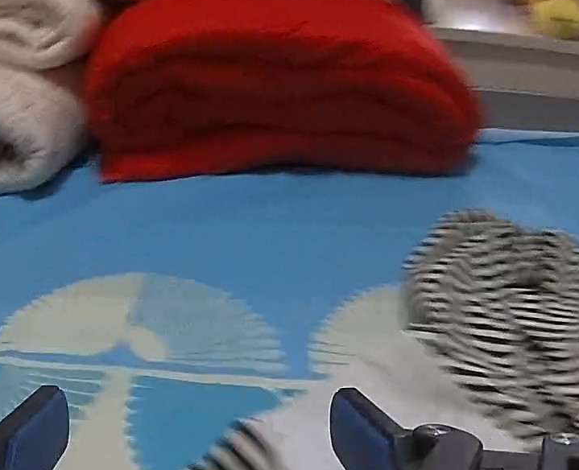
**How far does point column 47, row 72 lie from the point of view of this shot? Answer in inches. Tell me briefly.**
32.1 in, roughly.

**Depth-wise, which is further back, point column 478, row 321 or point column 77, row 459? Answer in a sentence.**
It would be point column 478, row 321.

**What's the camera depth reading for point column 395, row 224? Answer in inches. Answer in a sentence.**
That's 29.8 in.

